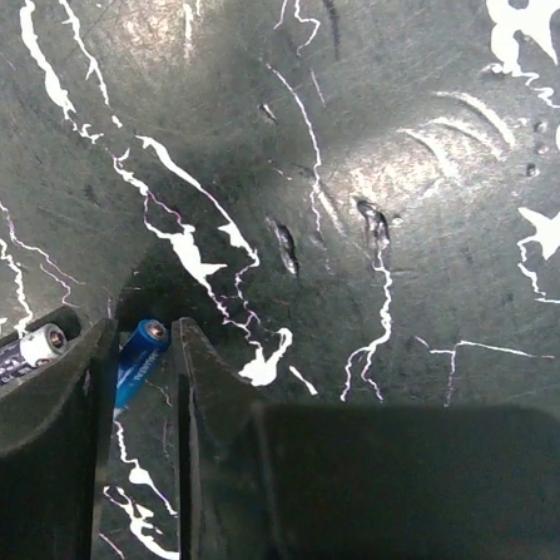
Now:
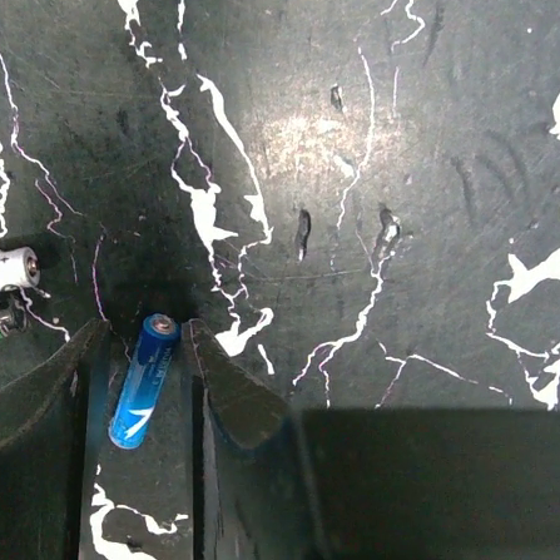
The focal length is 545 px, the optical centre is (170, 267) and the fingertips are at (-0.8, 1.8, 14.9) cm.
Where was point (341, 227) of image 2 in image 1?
[322, 230]
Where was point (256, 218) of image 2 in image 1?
[237, 245]
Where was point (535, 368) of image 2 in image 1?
out of view
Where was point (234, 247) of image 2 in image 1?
[228, 277]
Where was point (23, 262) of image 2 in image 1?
[45, 337]
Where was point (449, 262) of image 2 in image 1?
[453, 235]
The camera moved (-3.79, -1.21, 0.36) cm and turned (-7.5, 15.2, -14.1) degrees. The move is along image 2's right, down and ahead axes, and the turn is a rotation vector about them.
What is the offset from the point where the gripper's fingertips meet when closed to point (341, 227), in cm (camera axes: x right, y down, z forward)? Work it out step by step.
In image 1: (322, 230)
Lens distortion: small
Corrected for the turn = (322, 230) rotated by (7.5, -15.2, 14.1) degrees = (189, 180)
Parallax in x = 189 - 341 = -152 px
Pixels from centre = 189 - 170 = 19 px
Depth = (focal length * move right - pixels from centre * move ahead) / parallax = (545 * (-3.79) - 19 * 0.36) / (-152) = (-2065.55 - 6.84) / (-152) = -2072.39 / (-152) = 13.6 cm
Right of the camera = (x - centre x) * depth / focal length = (341 - 170) * 13.6 / 545 = 4.3 cm
Down from the camera = (y - centre y) * depth / focal length = (227 - 267) * 13.6 / 545 = -1.0 cm
From the fingertips = (right, down, depth) - fingertips = (4.3, -1.0, 13.6) - (-0.8, 1.8, 14.9) = (5.1, -2.8, -1.3) cm
Would closing now pinch that exact spot? no
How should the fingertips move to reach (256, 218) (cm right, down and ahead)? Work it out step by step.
In image 1: (237, 245)
Lens distortion: small
Corrected for the turn = (237, 245) rotated by (7.5, -15.2, 14.1) degrees = (105, 172)
Parallax in x = 105 - 256 = -151 px
Pixels from centre = 105 - 170 = -65 px
Depth = (focal length * move right - pixels from centre * move ahead) / parallax = (545 * (-3.79) - (-65) * 0.36) / (-151) = (-2065.55 - (-23.4)) / (-151) = -2042.15 / (-151) = 13.5 cm
Right of the camera = (x - centre x) * depth / focal length = (256 - 170) * 13.5 / 545 = 2.1 cm
Down from the camera = (y - centre y) * depth / focal length = (218 - 267) * 13.5 / 545 = -1.2 cm
From the fingertips = (right, down, depth) - fingertips = (2.1, -1.2, 13.5) - (-0.8, 1.8, 14.9) = (2.9, -3.0, -1.4) cm
Would closing now pinch that exact spot? no
